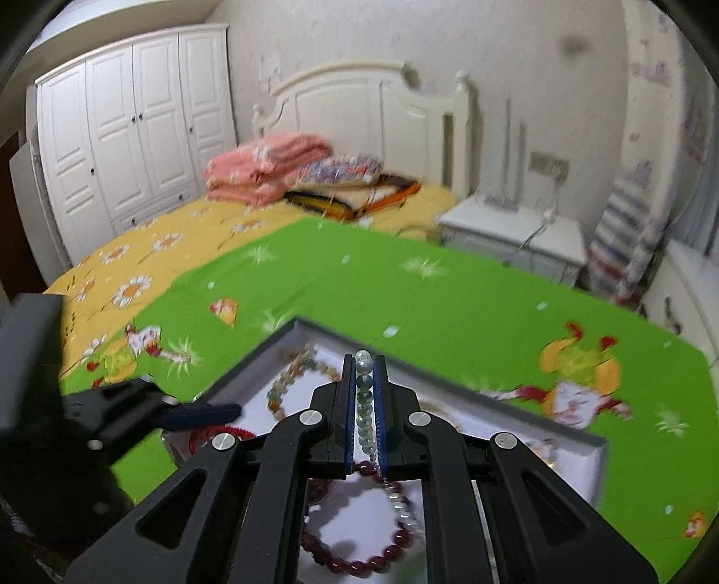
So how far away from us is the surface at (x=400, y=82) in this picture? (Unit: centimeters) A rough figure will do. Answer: 99 cm
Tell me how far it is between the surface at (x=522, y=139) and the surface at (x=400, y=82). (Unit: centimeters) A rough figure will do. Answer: 61 cm
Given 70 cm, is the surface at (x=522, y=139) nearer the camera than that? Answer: No
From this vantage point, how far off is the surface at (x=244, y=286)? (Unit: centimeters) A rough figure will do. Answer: 36 cm
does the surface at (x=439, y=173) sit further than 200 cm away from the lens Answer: No
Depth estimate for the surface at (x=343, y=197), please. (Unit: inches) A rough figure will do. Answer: 39 in
